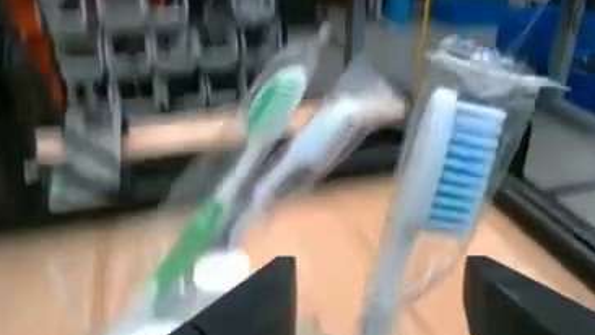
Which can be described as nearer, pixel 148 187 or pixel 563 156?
pixel 148 187

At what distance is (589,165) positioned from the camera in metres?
2.31

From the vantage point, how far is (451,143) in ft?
0.33

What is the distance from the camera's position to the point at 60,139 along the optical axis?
454 millimetres

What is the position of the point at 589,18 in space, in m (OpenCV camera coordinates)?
(1.678, -0.855, 2.931)

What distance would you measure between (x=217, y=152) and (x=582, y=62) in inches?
123.00

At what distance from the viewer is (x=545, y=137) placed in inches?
101.68

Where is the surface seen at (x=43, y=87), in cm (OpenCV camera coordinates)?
(-17.9, -5.7, 38.3)

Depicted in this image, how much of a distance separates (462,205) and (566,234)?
28.8cm

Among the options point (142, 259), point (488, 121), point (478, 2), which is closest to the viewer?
point (488, 121)

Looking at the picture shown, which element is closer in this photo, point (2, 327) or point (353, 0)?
point (2, 327)

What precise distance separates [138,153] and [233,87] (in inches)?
62.91

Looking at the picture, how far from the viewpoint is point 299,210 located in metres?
0.41

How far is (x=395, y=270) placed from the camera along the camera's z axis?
11.0cm

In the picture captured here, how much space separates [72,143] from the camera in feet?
1.48

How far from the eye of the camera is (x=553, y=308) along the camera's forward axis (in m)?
0.08

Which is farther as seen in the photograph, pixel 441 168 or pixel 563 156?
pixel 563 156

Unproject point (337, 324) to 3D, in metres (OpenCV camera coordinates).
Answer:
(0.024, 0.092, 0.302)

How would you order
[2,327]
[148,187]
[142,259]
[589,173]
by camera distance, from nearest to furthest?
[2,327] → [142,259] → [148,187] → [589,173]

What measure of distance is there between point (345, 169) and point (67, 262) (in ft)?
0.74

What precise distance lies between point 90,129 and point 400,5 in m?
4.27

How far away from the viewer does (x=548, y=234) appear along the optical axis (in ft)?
1.17

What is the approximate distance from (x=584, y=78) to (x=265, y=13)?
6.096 feet
